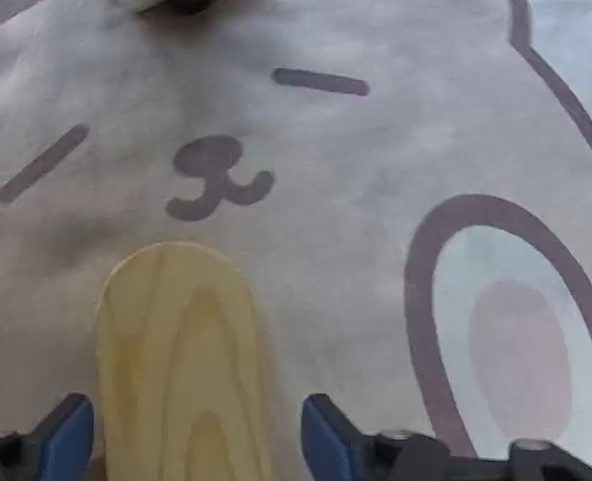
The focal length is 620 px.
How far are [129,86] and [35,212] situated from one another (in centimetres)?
5.8

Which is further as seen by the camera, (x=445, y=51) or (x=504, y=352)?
(x=445, y=51)

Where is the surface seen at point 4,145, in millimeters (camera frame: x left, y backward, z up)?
(101, -199, 34)

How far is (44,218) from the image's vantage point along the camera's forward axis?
0.197 meters

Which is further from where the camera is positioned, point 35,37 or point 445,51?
point 445,51

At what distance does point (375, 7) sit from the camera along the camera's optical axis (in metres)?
0.252

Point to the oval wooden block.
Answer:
(184,410)

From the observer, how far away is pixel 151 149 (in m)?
0.212

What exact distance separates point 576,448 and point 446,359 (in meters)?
0.073

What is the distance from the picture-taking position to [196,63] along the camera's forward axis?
225 mm

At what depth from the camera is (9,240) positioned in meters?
0.192

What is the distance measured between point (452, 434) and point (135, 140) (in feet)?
0.507

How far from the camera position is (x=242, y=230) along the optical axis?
8.34 inches

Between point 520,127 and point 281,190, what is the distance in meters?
0.113

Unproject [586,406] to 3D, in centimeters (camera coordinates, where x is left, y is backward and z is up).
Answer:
(-12.2, -23.0, -6.6)

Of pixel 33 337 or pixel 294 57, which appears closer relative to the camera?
pixel 33 337

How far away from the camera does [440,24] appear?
0.847 feet

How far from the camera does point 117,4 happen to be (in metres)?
0.224
